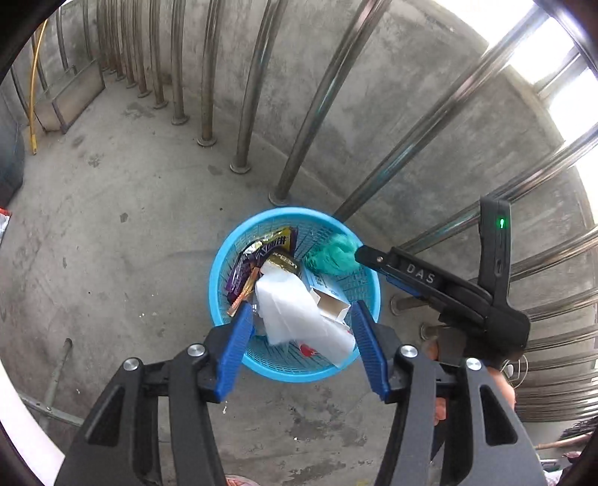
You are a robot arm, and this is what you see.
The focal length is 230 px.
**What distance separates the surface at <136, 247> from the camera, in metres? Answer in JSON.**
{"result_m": 0.461}

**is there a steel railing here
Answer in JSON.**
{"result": true}

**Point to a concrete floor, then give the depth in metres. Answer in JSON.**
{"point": [112, 224], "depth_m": 0.452}

